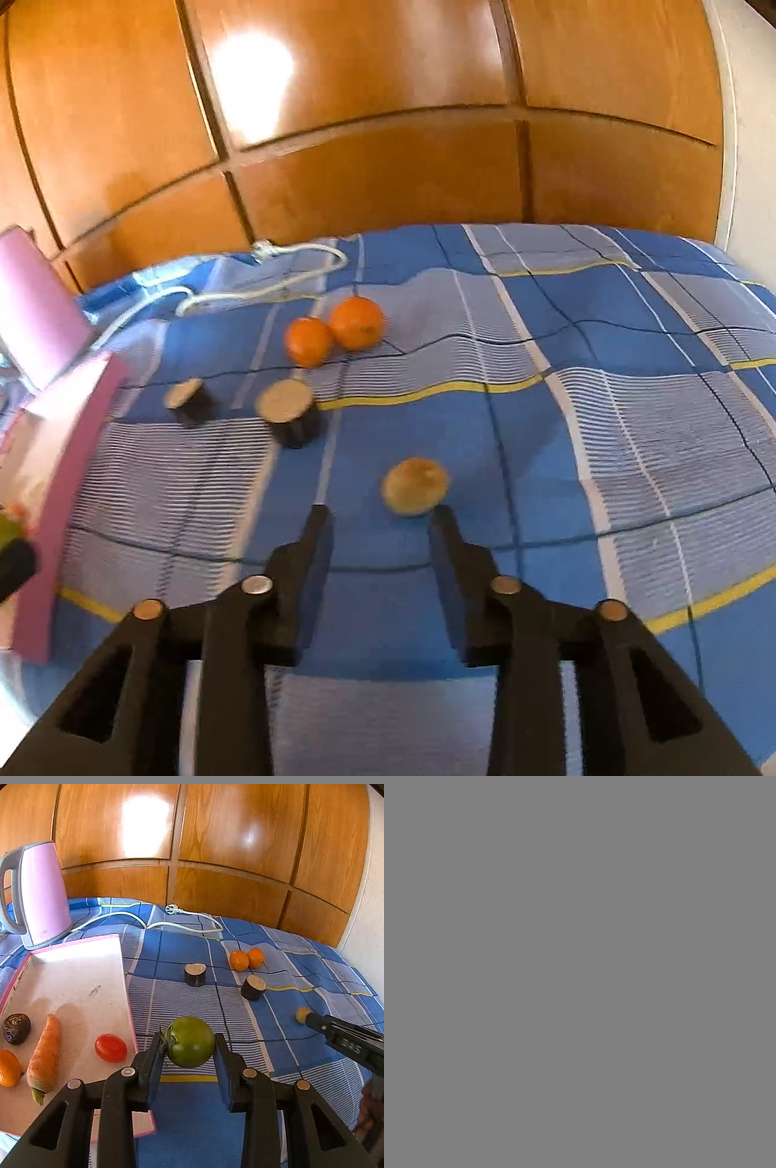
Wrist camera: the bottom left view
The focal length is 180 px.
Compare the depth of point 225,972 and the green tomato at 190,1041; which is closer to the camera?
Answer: the green tomato at 190,1041
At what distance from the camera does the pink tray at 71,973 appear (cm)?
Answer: 24.2 cm
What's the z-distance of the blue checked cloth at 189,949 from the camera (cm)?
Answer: 34.6 cm
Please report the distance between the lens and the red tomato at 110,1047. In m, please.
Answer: 0.139 m
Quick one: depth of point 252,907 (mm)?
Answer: 540 mm
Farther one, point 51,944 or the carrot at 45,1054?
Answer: point 51,944
